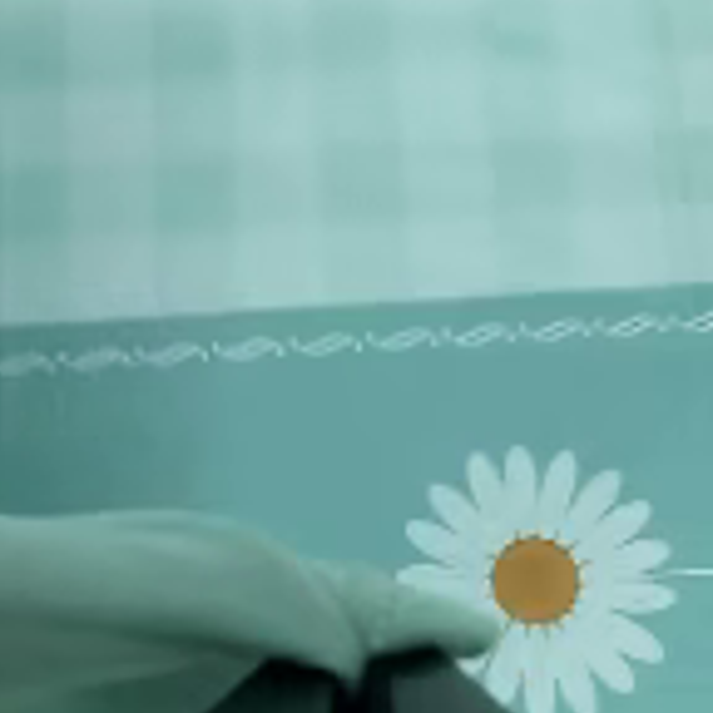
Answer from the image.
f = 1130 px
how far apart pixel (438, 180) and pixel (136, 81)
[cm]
Going straight from pixel (438, 180) to pixel (136, 81) covers 16.1cm.
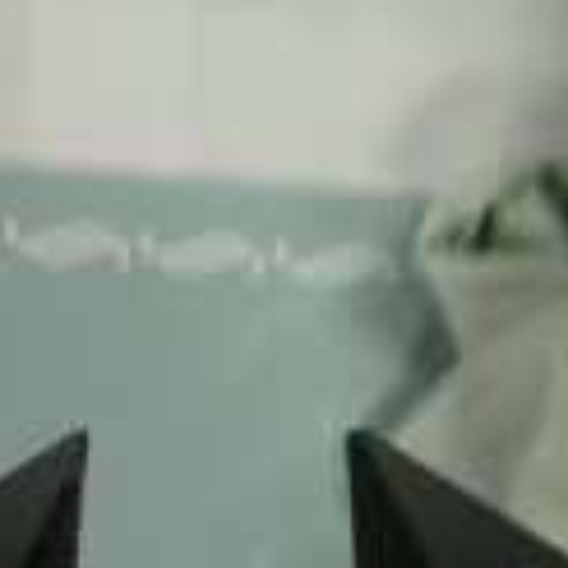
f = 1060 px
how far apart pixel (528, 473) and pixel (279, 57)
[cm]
Going straight from pixel (528, 473) to pixel (279, 57) covers 13.1cm.
